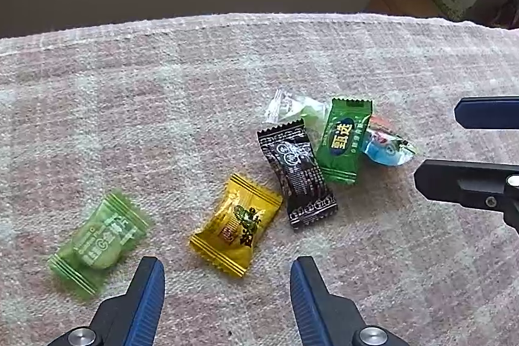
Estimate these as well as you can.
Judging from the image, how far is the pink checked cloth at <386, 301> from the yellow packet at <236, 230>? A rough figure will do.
9cm

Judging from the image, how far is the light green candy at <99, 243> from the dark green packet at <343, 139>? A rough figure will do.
13cm

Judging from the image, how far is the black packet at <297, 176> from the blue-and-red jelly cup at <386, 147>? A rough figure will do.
5cm

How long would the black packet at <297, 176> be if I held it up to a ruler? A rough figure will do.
5cm

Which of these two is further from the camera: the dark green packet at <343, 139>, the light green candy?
the dark green packet

